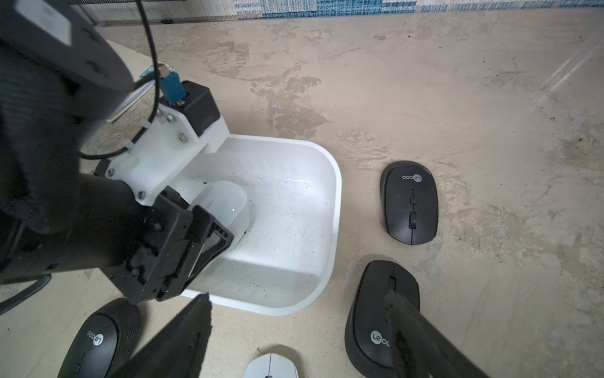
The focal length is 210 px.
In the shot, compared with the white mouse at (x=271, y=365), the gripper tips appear higher.
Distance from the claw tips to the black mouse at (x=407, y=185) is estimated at 20.3 cm.
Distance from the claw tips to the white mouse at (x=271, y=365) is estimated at 15.8 cm.
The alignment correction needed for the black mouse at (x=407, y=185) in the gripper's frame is 12.5 cm to the right and 2.1 cm down.
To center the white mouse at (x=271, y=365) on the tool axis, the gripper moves 2.7 cm to the left and 14.8 cm down.
